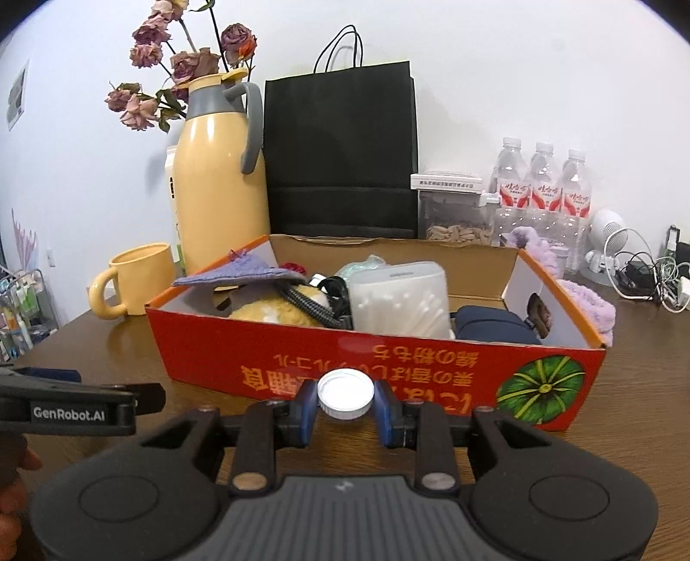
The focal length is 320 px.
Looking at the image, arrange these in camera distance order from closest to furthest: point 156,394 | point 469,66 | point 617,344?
point 156,394, point 617,344, point 469,66

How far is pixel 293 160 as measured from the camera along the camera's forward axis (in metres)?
0.48

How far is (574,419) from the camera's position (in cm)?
16.9

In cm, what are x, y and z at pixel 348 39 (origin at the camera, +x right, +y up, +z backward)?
(0.6, 50.9, -44.0)

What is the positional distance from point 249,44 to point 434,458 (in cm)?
48.6

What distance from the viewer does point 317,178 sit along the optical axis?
1.577 ft

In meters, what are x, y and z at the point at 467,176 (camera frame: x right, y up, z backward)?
(0.168, 0.186, -0.393)

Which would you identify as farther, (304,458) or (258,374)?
(258,374)

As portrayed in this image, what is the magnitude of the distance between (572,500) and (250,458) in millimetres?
68

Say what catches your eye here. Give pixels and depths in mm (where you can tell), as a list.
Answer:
- clear cotton-swab tub (399, 300)
- red cardboard box (258, 349): 199 mm
- purple cloth (241, 273)
- white bottle cap (345, 391): 126 mm

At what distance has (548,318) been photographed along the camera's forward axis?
0.774 ft

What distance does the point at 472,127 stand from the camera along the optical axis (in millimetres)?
464

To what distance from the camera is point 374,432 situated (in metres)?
0.20

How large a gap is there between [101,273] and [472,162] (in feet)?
1.97

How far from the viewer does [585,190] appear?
0.41m

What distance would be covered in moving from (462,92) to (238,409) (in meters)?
0.58

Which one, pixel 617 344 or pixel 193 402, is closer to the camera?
pixel 193 402

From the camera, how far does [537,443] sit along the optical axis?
6.8cm
